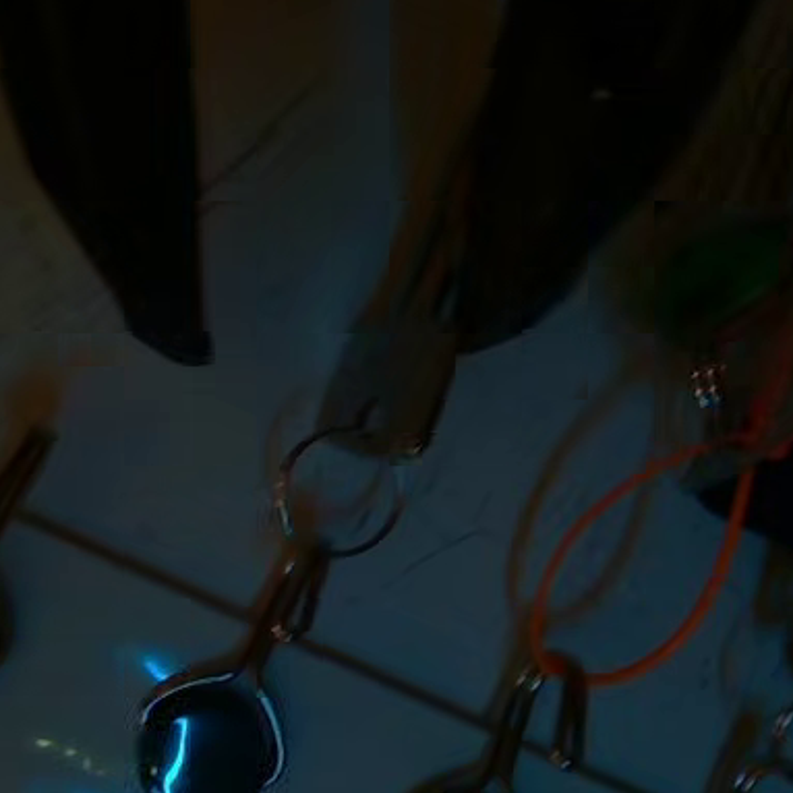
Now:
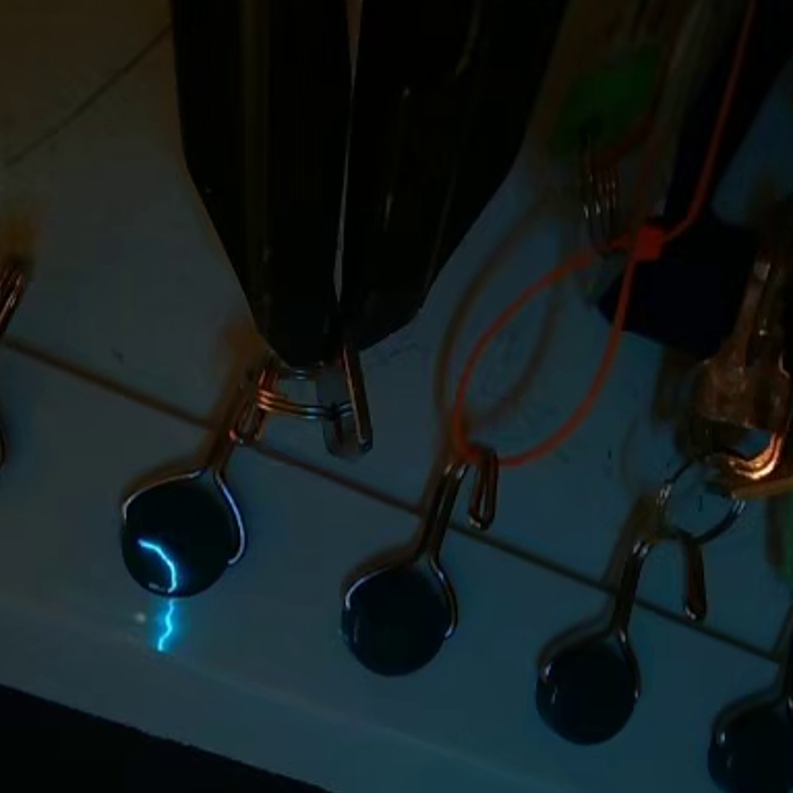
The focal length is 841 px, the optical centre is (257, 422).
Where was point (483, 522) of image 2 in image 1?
moved
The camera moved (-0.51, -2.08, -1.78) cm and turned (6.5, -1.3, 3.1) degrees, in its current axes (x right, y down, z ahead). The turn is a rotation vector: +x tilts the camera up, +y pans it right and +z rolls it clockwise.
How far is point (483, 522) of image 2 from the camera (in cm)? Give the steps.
In image 1: it moved, so can't triangulate
Depth by eye ~ 13.8 cm
